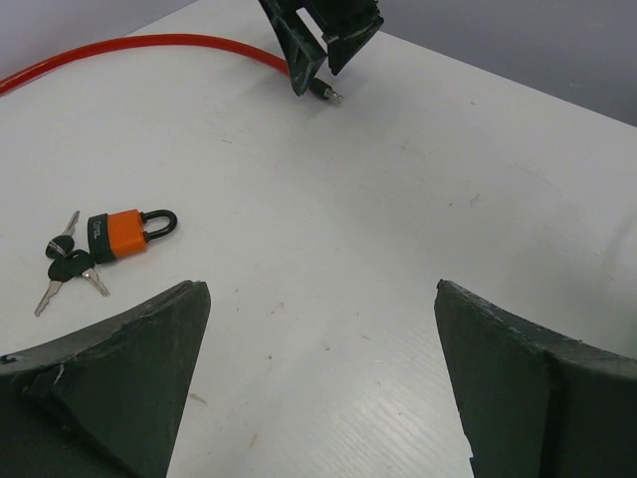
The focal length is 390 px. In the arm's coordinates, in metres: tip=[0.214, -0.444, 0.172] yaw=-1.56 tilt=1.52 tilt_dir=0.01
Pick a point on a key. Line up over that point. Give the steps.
Key: at (61, 274)
Spot straight below the gripper: (320, 399)
Error right in the image ≈ -0.219 m
Error up in the image ≈ 0.096 m
Image right, in the arm's axes = (cos(yaw), sin(yaw)) = (cos(-1.56), sin(-1.56)) = (0.011, -1.000)
Image up, in the arm's axes = (-sin(yaw), cos(yaw)) = (1.000, 0.011)
Move = error right × image right + error up × image up = -0.219 × (0.011, -1.000) + 0.096 × (1.000, 0.011) = (0.094, 0.220) m
Goal = tip + move = (0.214, -0.444) + (0.094, 0.220) = (0.308, -0.224) m
Length of the move = √(0.094² + 0.220²) = 0.239 m
Lined up before the move (within 0.02 m)? 0.239 ≥ 0.02, so no
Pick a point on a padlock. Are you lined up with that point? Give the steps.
Padlock: at (117, 236)
Spot straight below the gripper: (320, 399)
Error right in the image ≈ -0.171 m
Error up in the image ≈ 0.123 m
Image right, in the arm's axes = (cos(yaw), sin(yaw)) = (cos(-1.56), sin(-1.56)) = (0.011, -1.000)
Image up, in the arm's axes = (-sin(yaw), cos(yaw)) = (1.000, 0.011)
Move = error right × image right + error up × image up = -0.171 × (0.011, -1.000) + 0.123 × (1.000, 0.011) = (0.121, 0.172) m
Goal = tip + move = (0.214, -0.444) + (0.121, 0.172) = (0.335, -0.272) m
Length of the move = √(0.121² + 0.172²) = 0.210 m
Lined up (within 0.02 m)? 0.210 ≥ 0.02, so no
